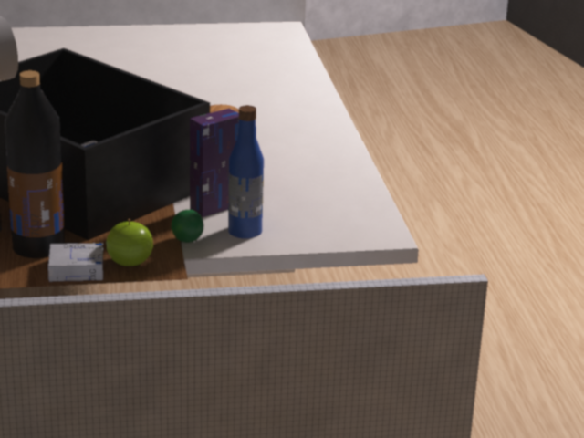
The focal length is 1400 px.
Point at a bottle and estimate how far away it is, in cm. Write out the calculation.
Location: (245, 179)
Edge pixels: (245, 105), (245, 238)
Span in the image = 238 - 105 = 133 px
Actual span ~ 23.7 cm
Depth = focal length * actual span / span in the image = 1400 * 23.7 / 133 = 249.5 cm
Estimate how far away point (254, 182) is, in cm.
238.3
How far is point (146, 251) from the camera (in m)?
2.300
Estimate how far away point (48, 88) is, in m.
2.752
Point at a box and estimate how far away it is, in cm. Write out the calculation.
Location: (211, 160)
Edge pixels: (214, 112), (214, 213)
Span in the image = 213 - 112 = 101 px
Actual span ~ 18.4 cm
Depth = focal length * actual span / span in the image = 1400 * 18.4 / 101 = 255.0 cm
